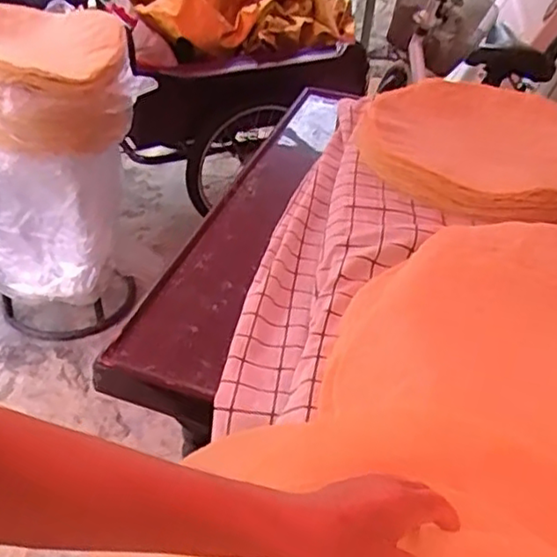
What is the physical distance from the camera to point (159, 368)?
27.26 inches

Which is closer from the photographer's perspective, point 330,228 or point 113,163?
point 330,228

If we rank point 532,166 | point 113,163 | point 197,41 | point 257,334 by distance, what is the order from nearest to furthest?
point 257,334 → point 532,166 → point 113,163 → point 197,41

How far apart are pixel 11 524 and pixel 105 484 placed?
0.05 meters

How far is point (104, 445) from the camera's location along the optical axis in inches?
15.77

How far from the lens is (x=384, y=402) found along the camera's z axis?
599 mm

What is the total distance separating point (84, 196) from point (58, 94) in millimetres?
307

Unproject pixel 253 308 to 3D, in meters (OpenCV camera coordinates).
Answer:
(-0.029, 0.035, 0.767)

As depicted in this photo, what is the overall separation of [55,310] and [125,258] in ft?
0.79

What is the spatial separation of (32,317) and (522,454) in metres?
1.55

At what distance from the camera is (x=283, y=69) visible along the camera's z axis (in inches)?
77.84

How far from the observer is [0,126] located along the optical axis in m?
1.33

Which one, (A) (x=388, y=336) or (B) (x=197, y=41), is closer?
(A) (x=388, y=336)

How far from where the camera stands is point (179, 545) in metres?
0.41

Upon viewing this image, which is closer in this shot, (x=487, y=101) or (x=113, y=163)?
(x=487, y=101)

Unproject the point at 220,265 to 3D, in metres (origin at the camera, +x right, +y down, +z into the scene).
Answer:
(-0.075, -0.017, 0.840)

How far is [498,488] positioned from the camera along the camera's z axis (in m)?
0.51

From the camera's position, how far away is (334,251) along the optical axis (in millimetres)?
821

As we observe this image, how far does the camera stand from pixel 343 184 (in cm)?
95.8

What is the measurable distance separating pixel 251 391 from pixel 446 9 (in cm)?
168.2

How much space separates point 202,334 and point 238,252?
0.522 feet

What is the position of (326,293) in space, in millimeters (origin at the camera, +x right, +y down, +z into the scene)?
(55, 17, 750)

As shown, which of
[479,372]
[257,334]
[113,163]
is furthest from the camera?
[113,163]
